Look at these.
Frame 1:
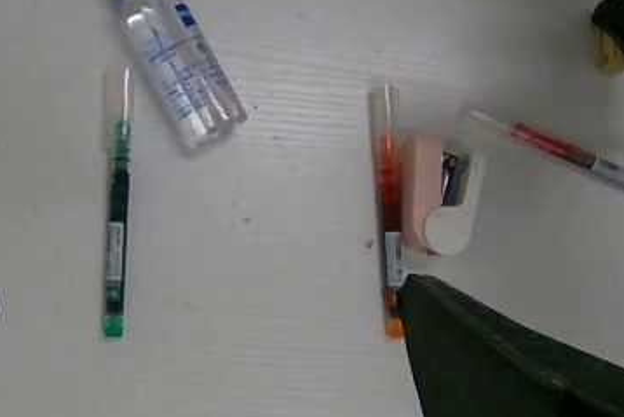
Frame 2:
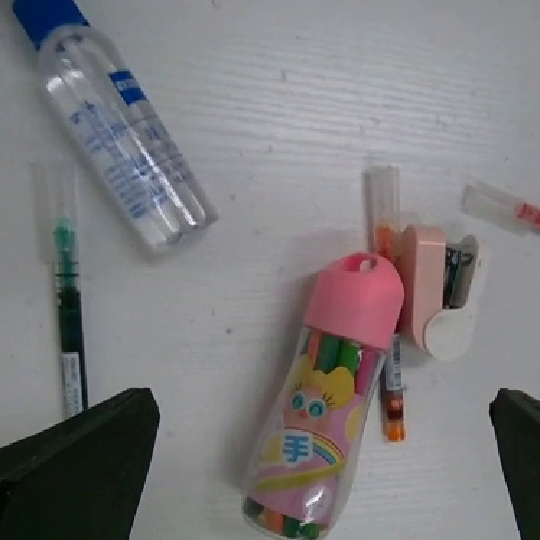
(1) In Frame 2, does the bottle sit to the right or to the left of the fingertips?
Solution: left
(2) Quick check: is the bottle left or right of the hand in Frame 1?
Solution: left
